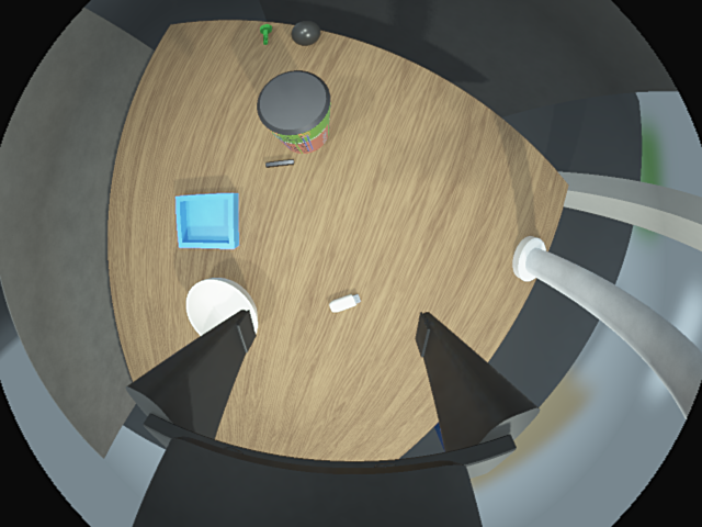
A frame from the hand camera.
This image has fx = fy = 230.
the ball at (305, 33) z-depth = 7.5 inches
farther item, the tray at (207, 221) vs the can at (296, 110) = the tray
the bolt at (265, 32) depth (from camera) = 7.8 inches
